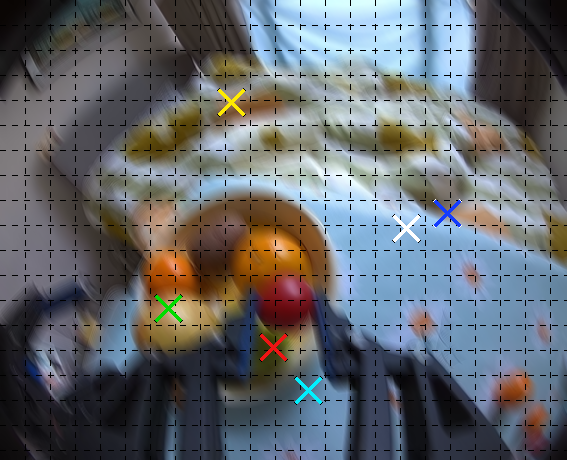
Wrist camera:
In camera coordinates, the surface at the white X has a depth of 195 mm.
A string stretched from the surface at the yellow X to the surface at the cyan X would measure 785 mm.
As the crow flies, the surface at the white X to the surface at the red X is 168 mm.
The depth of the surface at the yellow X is 618 mm.
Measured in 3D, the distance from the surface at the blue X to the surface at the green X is 485 mm.
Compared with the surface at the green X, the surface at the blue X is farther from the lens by 220 mm.
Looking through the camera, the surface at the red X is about 129 mm away.
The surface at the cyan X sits 147 mm from the camera.
